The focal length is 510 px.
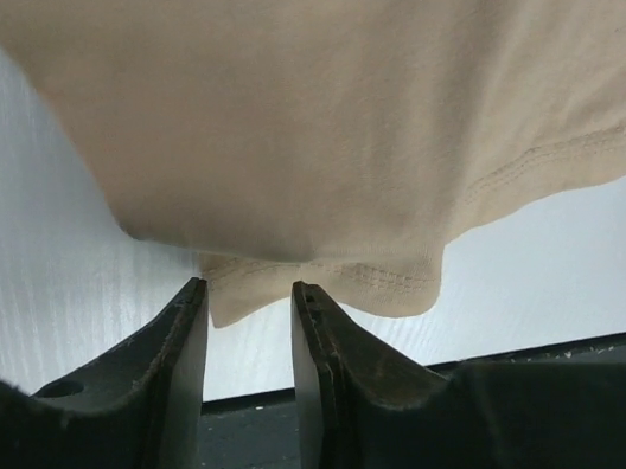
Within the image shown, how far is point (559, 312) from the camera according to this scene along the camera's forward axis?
24.8 centimetres

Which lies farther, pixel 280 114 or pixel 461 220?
pixel 461 220

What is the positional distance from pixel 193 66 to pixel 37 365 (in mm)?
103

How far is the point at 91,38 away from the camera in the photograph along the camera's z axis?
0.356 feet

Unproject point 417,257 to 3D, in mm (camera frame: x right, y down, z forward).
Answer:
(35, 8, 175)

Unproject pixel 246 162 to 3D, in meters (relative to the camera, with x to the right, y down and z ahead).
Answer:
(-0.018, -0.019, 0.138)

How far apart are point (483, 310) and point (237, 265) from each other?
119 millimetres

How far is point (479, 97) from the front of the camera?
0.494 ft

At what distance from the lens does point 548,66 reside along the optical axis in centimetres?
16.0

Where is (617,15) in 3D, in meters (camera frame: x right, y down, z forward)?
(0.092, -0.066, 0.162)

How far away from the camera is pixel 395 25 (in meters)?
0.135

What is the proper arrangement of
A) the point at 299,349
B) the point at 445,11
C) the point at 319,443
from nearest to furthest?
1. the point at 319,443
2. the point at 299,349
3. the point at 445,11

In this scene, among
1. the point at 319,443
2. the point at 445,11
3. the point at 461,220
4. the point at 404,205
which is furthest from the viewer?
the point at 461,220

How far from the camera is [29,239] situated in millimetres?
128

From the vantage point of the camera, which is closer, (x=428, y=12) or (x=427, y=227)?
(x=428, y=12)

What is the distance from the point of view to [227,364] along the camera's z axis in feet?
0.600

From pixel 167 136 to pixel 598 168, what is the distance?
155mm

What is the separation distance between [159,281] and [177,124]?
0.050m

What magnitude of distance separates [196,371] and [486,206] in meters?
0.120

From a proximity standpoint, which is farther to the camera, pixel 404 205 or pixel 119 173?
pixel 404 205

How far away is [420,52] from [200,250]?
0.082 meters

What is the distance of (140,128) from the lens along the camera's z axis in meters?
0.123

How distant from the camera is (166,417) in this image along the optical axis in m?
0.073
